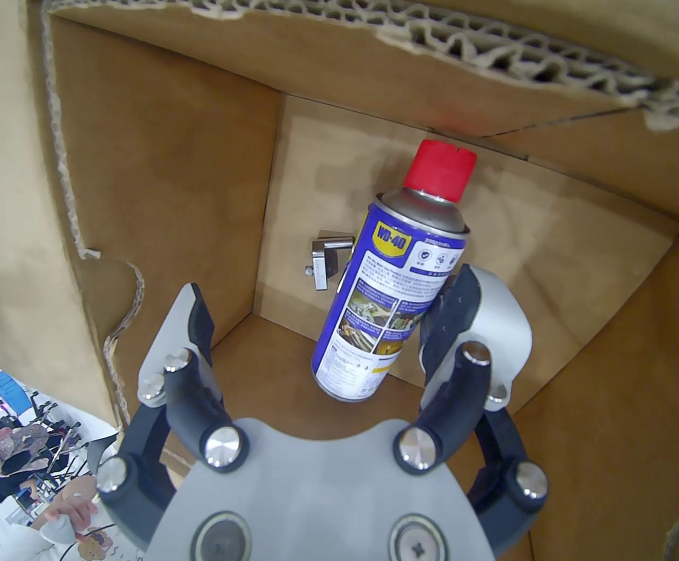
distance from camera to the blue spray can @ (393, 299) (mm): 155
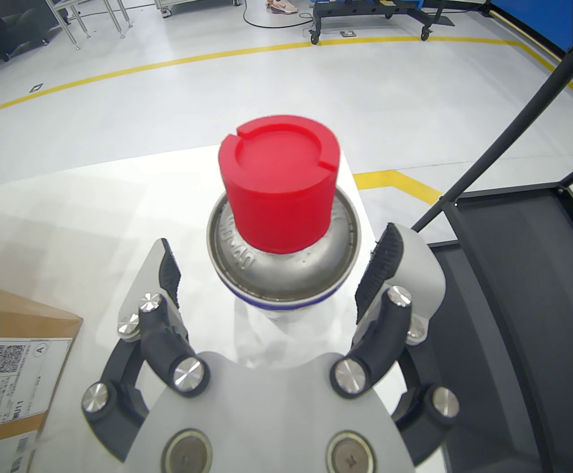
distance from camera to pixel (154, 320) (mm): 72
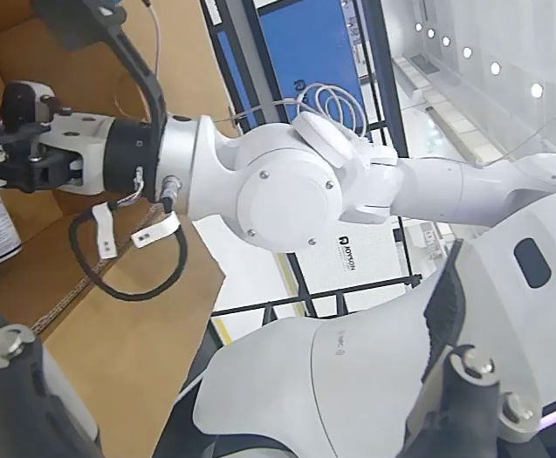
distance from camera to pixel (115, 278) (mm): 320
